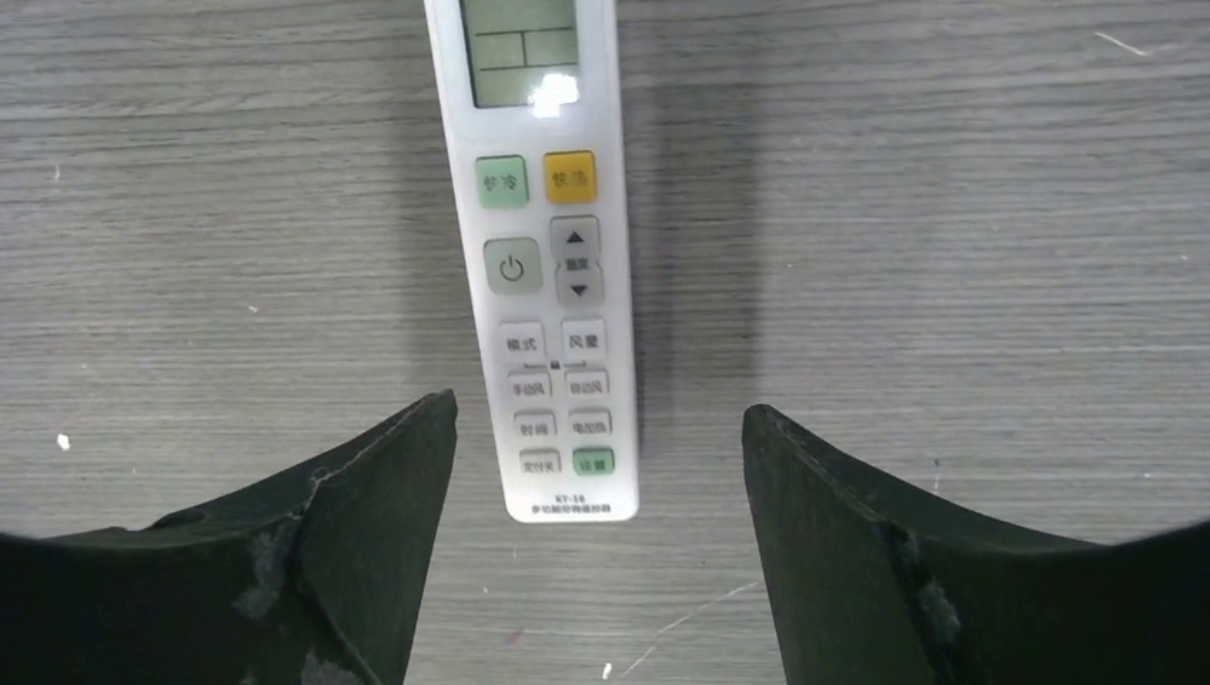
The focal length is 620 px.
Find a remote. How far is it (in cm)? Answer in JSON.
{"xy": [522, 50], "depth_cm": 11.7}
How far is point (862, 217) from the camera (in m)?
0.146
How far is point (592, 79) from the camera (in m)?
0.118
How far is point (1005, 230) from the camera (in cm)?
14.6
